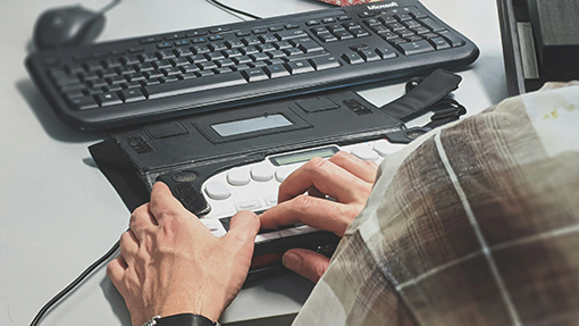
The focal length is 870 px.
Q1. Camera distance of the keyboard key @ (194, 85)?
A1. 87.0cm

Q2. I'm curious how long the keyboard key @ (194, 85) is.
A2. 9.8cm

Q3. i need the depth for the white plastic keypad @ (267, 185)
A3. 80.6cm

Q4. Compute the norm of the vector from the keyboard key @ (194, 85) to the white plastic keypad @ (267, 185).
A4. 13.9cm

